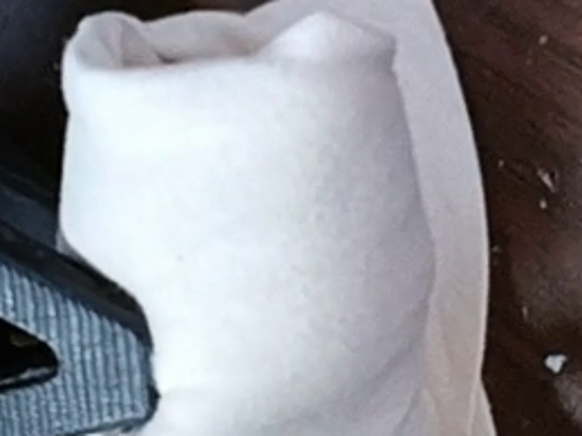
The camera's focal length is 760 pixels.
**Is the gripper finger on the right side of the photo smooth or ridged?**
It's on the left, and ridged.

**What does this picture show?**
A rolled or folded piece of pale, soft-looking material lies on a dark brown surface, with a ridged gripper finger beside it.

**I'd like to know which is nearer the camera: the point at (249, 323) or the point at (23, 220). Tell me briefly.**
The point at (249, 323) is closer to the camera.

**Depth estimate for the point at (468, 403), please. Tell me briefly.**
I'd estimate 0.116 m.

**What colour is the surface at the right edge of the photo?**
The surface there is dark brown.

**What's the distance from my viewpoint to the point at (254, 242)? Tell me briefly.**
I'd estimate 0.087 m.

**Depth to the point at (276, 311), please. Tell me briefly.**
Approximately 0.088 m.

